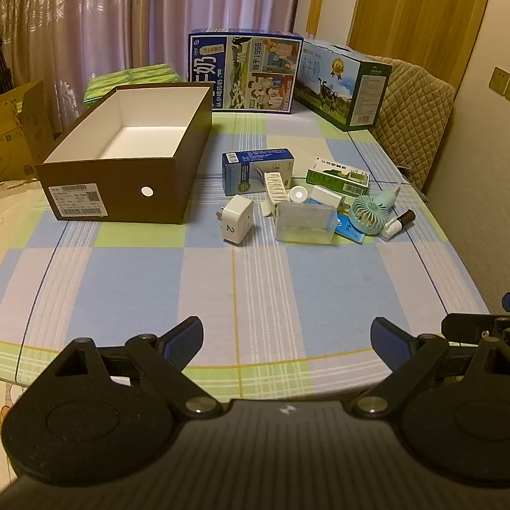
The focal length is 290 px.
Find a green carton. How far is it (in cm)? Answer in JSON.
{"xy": [338, 179], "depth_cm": 52.9}
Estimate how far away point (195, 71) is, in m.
0.616
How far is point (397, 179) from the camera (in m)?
0.620
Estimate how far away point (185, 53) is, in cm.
134.4
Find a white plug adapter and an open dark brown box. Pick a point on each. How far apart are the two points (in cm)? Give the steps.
White plug adapter: pixel (238, 218), depth ≈ 38.2 cm
Open dark brown box: pixel (138, 184), depth ≈ 36.9 cm
Difference in the image plane ≈ 15.4 cm
Depth difference = 38.2 − 36.9 = 1.3 cm
Distance = √(difference in the image plane² + depth difference²) = √(15.4² + 1.3²) = 15.5 cm
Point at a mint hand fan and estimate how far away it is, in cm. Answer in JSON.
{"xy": [369, 214], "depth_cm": 45.3}
